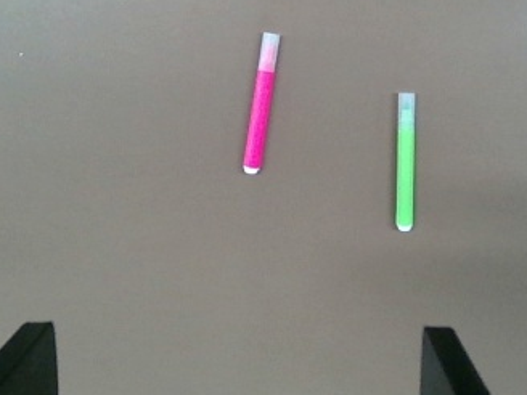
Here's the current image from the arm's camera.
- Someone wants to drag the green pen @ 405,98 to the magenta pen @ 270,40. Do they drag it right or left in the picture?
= left
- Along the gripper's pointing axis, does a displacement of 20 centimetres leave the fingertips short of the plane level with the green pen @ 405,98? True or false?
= true
